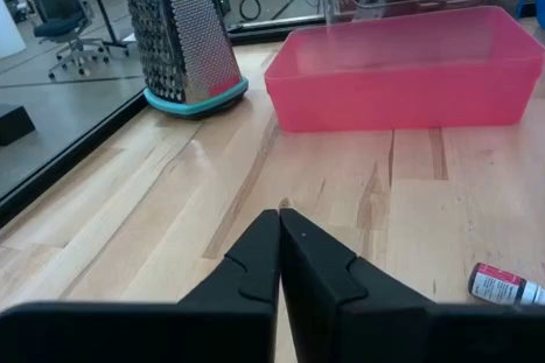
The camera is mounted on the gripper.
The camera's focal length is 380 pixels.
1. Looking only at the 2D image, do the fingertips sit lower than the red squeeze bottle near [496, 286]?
no
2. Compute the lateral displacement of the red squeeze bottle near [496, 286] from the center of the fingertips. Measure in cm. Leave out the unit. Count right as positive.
+13
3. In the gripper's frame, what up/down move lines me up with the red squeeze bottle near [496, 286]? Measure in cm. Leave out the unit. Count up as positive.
-8
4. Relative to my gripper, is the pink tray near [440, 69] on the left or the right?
right
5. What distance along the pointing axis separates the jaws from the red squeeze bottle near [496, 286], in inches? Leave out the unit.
3
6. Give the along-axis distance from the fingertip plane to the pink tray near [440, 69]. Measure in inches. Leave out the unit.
10
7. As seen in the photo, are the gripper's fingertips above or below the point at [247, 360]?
above
